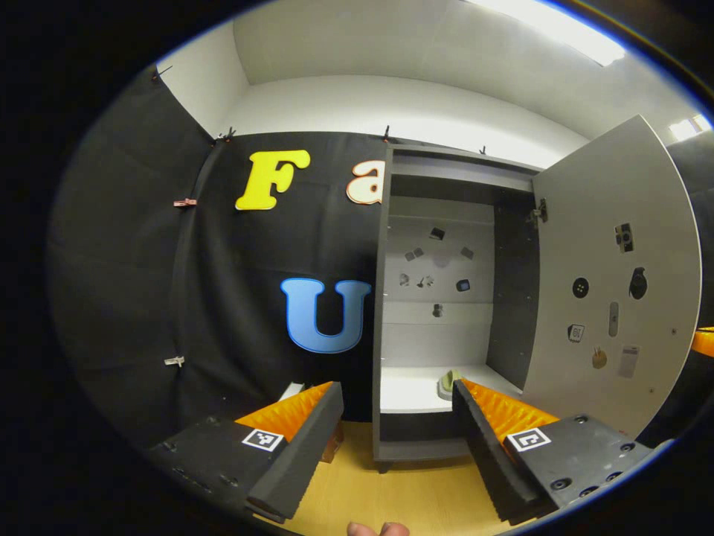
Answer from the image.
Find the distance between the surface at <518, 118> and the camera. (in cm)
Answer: Looks like 92.2 cm.
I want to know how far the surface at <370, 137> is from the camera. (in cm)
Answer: It's roughly 91.9 cm from the lens.
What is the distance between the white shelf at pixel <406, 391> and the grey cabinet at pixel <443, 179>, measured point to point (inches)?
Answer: The distance is about 23.4 in.
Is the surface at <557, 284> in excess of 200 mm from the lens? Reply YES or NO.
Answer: YES
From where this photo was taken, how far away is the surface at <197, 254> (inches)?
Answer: 30.3 in.
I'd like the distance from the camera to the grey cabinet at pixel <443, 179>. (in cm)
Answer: The camera is 50.4 cm from the grey cabinet at pixel <443, 179>.
